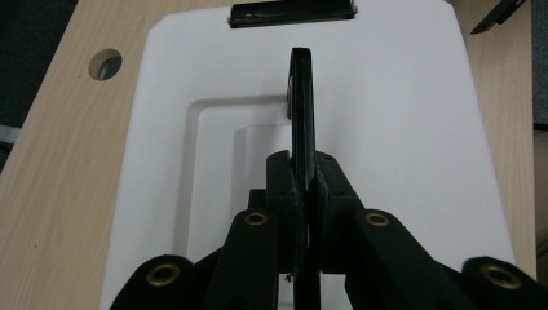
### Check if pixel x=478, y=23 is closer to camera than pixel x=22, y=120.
yes

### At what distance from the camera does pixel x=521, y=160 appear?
The distance between the lens and pixel x=521, y=160 is 28.1 centimetres.

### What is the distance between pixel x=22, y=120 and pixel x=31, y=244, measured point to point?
The real-world distance between pixel x=22, y=120 and pixel x=31, y=244 is approximately 129.3 centimetres.

